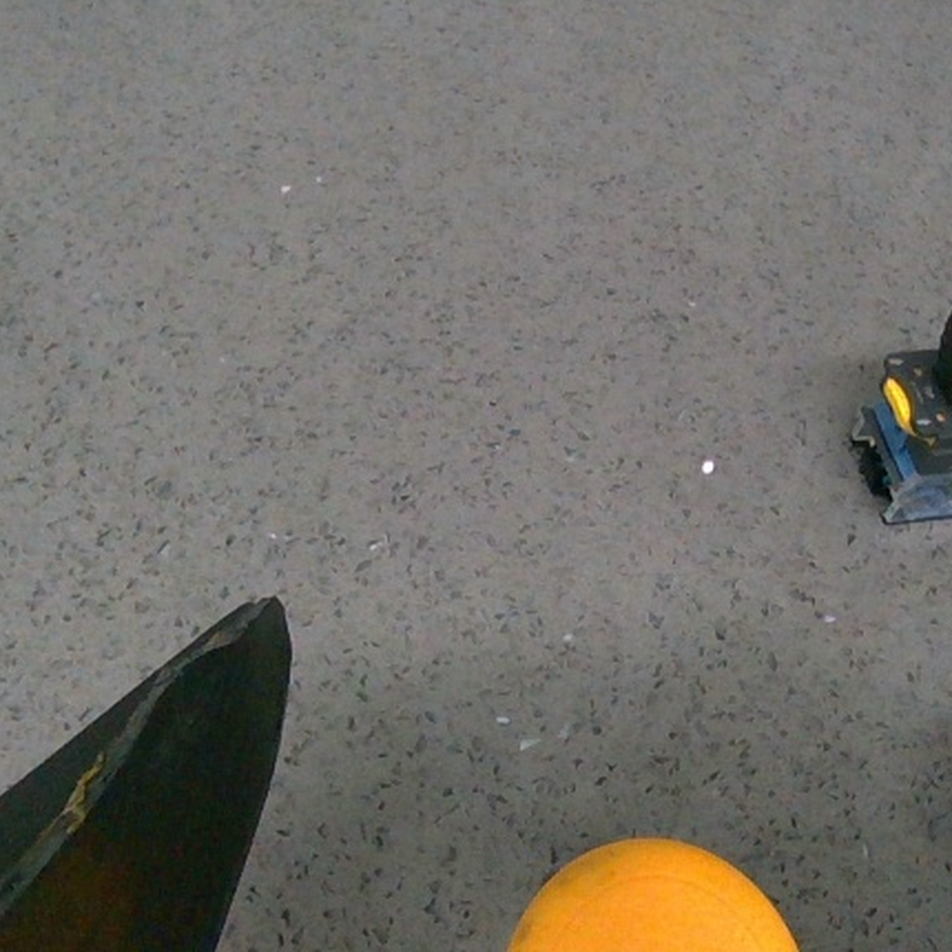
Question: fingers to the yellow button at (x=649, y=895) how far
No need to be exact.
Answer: approx 4 centimeters

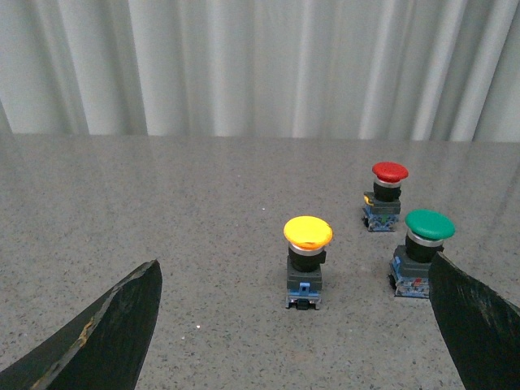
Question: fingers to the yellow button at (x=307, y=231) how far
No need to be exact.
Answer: approx 16 centimeters

